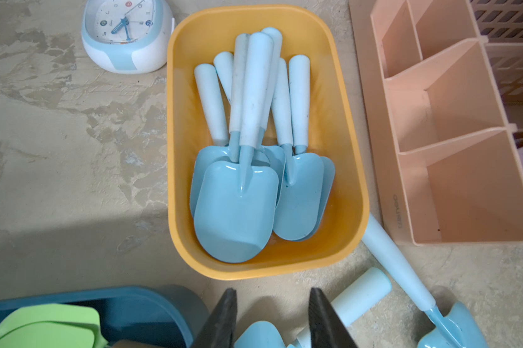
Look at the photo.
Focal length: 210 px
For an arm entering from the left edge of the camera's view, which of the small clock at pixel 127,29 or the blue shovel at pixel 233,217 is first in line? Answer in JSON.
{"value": "the small clock"}
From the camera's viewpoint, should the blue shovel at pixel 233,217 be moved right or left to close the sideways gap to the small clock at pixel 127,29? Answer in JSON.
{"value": "left"}
